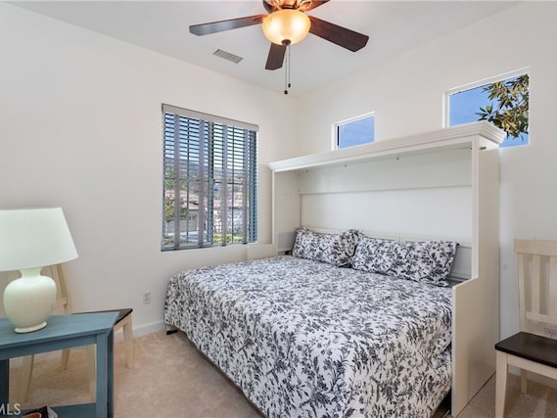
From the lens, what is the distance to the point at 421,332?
5.15 feet

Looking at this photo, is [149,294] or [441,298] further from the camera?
[149,294]

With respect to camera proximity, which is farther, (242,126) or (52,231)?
(242,126)

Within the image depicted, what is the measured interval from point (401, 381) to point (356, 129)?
8.97 feet

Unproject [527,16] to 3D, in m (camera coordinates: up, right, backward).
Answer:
(1.43, 1.84, -2.15)

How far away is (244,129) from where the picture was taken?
345cm

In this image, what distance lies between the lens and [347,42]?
6.13ft

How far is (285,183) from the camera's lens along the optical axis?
3787 millimetres

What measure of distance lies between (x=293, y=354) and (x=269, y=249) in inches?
84.0

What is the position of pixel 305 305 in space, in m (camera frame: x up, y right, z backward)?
(-0.61, 0.17, -1.77)

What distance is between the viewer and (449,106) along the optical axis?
262cm

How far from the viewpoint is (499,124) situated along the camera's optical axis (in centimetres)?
238

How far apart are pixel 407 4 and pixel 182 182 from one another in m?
2.50

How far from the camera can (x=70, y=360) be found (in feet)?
7.22

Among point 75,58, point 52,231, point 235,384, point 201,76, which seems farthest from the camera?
point 201,76

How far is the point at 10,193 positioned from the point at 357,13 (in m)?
3.03

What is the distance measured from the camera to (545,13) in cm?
208

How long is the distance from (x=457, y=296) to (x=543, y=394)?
3.44 ft

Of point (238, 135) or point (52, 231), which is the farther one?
point (238, 135)

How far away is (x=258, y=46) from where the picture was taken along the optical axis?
2684mm

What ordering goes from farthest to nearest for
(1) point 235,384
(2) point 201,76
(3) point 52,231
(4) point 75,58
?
(2) point 201,76 > (4) point 75,58 > (1) point 235,384 > (3) point 52,231

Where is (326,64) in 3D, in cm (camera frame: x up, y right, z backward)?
(156, 51, -303)

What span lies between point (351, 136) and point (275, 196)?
1.20 metres
